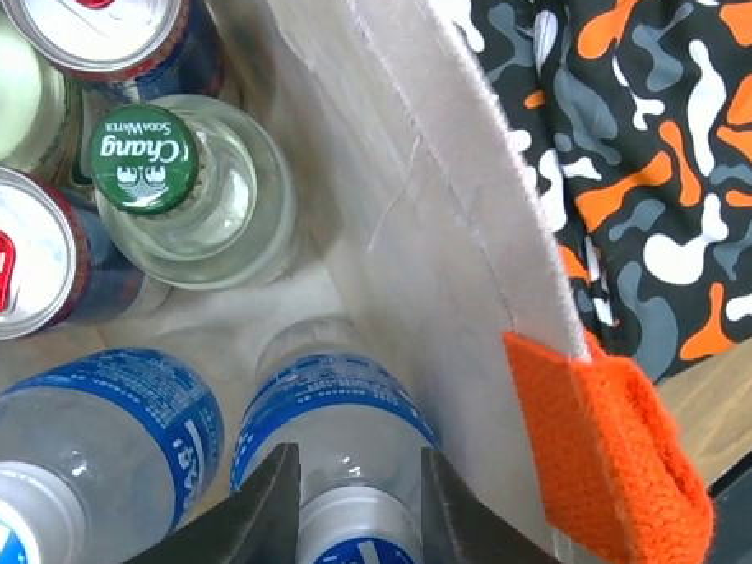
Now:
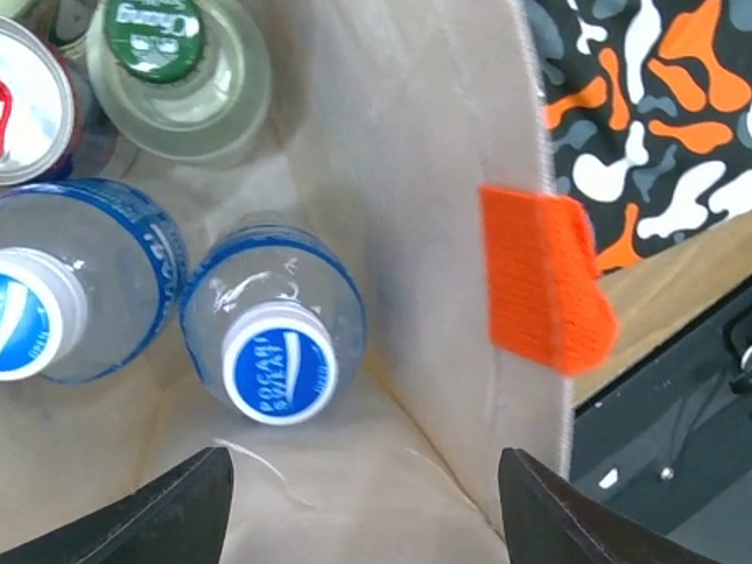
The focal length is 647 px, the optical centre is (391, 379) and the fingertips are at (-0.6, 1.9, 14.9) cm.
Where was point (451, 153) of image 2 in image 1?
[471, 285]
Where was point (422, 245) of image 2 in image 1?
[462, 379]
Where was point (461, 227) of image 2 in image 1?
[496, 370]
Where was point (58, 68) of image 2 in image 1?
[60, 211]
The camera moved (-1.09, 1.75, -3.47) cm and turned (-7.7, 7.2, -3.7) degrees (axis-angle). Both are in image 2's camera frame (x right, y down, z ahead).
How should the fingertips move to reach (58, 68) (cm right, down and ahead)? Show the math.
Match in image 1: (60, 211)
Lens distortion: small
Corrected for the turn = (60, 211) rotated by (7.7, -7.2, 3.7) degrees = (-54, 69)
Disparity in x = -54 - 58 = -112 px
Pixels from centre = -54 - 391 = -445 px
Depth = (focal length * move right - pixels from centre * move ahead) / disparity = (647 * (-1.09) - (-445) * (-3.47)) / (-112) = (-705.23 - 1544.15) / (-112) = -2249.38 / (-112) = 20.1 cm
Right of the camera ≈ -10.5 cm
Down from the camera ≈ -9.8 cm
From the fingertips = (right, down, depth) - fingertips = (-10.5, -9.8, 20.1) - (-0.6, 1.9, 14.9) = (-9.9, -11.7, 5.2) cm
Would closing now pinch that exact spot? no
